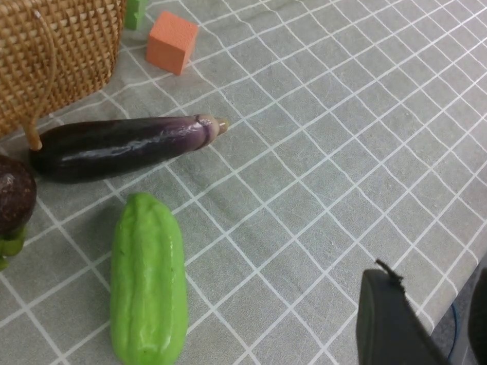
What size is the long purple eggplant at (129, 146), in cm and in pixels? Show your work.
Actual size ≈ 14.9 cm
Edge pixels: (29, 158), (216, 137)
Apparent size = sqrt((216 - 29)^2 + (158 - 137)^2) = 188 px
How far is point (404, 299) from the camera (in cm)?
9.7
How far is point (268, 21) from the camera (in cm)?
53.3
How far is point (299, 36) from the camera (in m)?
0.54
